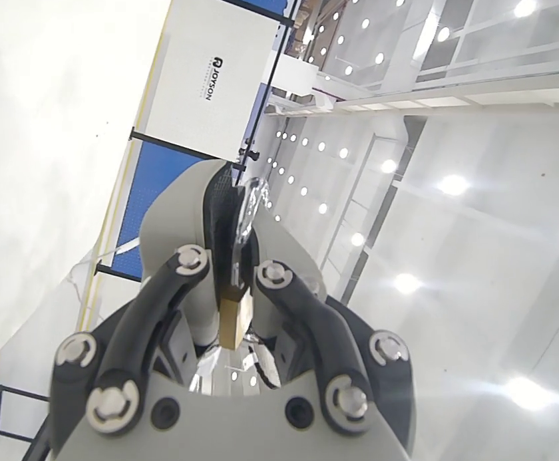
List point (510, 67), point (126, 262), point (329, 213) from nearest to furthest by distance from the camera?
point (126, 262)
point (510, 67)
point (329, 213)

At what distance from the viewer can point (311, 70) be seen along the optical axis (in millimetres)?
8237

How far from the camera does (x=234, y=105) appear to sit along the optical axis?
2.728 meters

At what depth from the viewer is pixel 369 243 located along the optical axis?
8659 millimetres

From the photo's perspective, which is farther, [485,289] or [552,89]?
[485,289]

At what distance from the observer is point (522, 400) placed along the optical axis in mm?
5585

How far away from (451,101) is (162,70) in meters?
6.084

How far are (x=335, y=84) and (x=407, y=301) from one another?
18.769ft

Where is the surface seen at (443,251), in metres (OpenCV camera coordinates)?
(3.341, 0.422, 6.925)

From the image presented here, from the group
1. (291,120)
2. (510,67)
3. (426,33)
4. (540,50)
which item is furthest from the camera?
(291,120)

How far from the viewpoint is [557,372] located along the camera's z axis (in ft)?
17.137

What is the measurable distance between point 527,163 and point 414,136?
259.1 cm

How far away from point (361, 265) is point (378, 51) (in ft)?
18.575

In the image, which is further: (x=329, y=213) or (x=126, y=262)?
(x=329, y=213)

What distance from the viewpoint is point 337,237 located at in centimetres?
910.2

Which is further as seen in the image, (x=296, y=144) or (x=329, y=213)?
(x=296, y=144)

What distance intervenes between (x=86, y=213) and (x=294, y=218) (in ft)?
32.272

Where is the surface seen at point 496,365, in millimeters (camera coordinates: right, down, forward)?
(3700, 2300, 5927)

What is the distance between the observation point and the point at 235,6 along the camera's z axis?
7.797 ft

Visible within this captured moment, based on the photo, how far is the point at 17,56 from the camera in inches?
7.42

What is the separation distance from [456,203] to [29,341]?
23.890 ft

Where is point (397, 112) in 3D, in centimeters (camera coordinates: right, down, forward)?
(301.9, -301.4, 814.3)

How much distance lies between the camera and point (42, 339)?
2.485 meters
